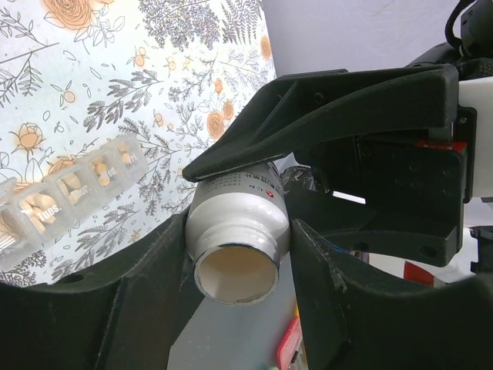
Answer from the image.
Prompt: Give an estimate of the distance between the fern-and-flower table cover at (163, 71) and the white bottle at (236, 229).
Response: 10.8 in

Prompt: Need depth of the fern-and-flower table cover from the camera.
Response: 13.2 in

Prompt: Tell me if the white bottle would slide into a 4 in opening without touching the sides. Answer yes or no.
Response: yes

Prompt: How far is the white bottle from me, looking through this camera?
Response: 4.7 in

